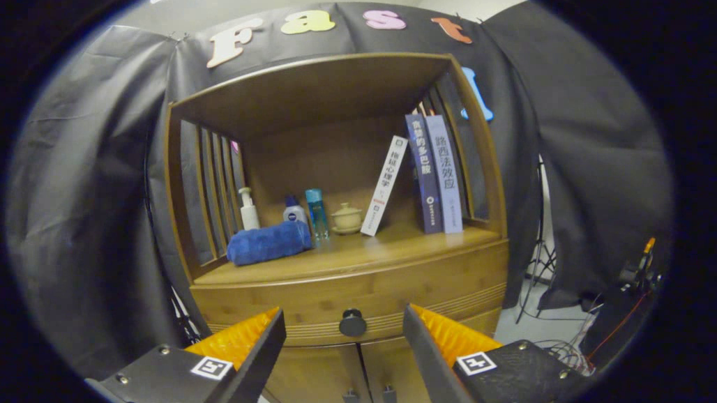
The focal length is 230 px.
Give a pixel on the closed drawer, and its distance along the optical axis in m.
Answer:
[351, 298], 0.306 m

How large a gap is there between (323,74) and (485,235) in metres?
0.473

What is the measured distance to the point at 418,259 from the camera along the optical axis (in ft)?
1.065

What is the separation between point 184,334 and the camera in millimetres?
497

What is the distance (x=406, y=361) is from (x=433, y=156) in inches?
18.07

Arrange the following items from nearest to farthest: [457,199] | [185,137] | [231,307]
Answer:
1. [231,307]
2. [457,199]
3. [185,137]

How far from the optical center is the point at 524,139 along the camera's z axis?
3.002ft

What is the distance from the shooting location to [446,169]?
16.72 inches

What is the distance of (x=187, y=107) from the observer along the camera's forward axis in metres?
0.341

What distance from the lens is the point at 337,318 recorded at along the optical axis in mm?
304

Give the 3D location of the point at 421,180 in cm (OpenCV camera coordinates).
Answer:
(12.9, -5.0, 45.5)

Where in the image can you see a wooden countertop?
(382, 247)

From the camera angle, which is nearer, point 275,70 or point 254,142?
point 275,70

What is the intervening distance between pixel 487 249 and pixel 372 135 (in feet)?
1.912

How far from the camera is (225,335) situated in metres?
0.081

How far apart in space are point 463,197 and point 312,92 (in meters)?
0.451

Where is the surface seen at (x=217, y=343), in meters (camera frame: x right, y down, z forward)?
(-0.066, 0.075, 0.072)

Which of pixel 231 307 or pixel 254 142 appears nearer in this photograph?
pixel 231 307

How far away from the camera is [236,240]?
0.402m
